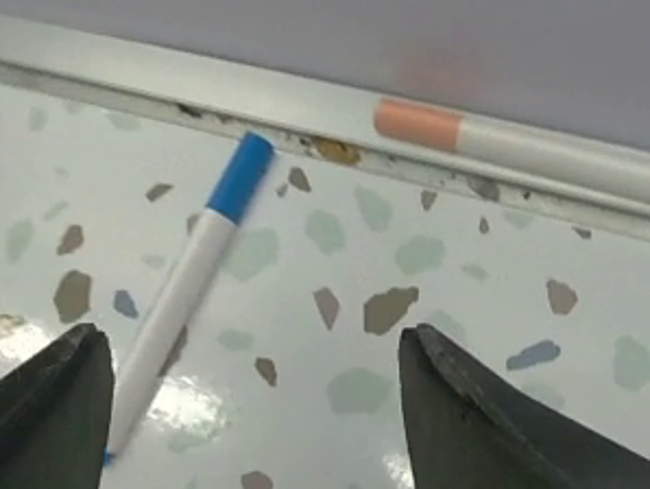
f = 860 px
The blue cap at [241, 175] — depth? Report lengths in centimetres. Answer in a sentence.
It's 29.5 cm away.

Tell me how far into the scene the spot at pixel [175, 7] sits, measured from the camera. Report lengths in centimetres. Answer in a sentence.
It's 31.1 cm away.

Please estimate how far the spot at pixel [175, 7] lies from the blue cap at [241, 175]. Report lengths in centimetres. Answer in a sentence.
My estimate is 7.0 cm.

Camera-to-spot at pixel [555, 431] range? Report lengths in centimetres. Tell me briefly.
Somewhere near 9.9 cm.

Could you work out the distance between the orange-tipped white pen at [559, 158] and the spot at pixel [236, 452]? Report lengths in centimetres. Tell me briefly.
approx 14.0 cm

